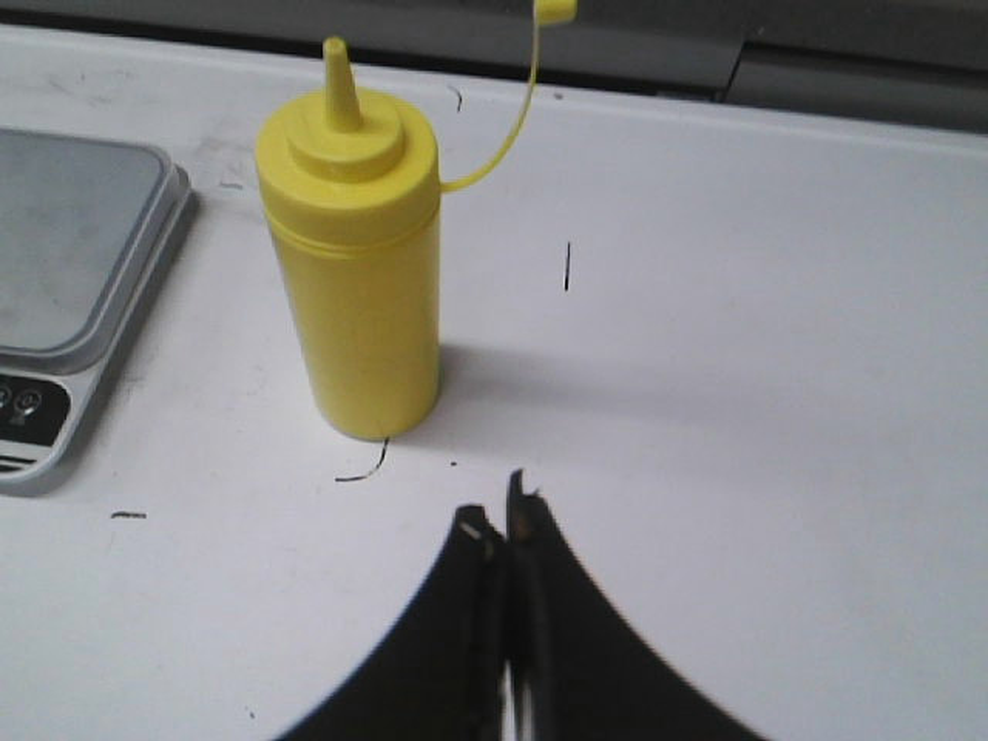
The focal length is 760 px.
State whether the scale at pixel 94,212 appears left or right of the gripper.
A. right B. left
B
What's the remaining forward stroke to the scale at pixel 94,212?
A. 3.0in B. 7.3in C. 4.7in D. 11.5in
D
